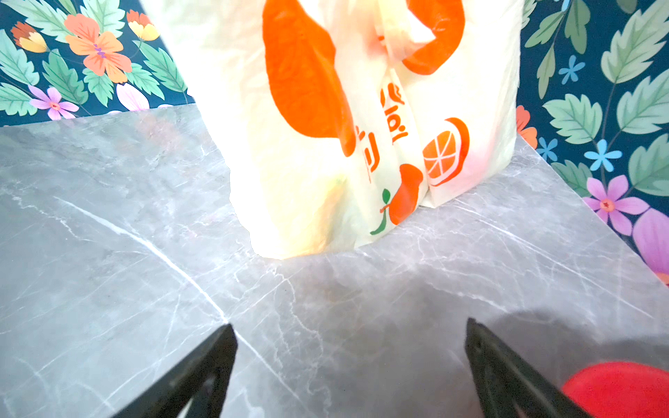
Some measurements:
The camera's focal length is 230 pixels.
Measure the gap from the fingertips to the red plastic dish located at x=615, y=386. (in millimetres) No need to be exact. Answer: Roughly 117 mm.
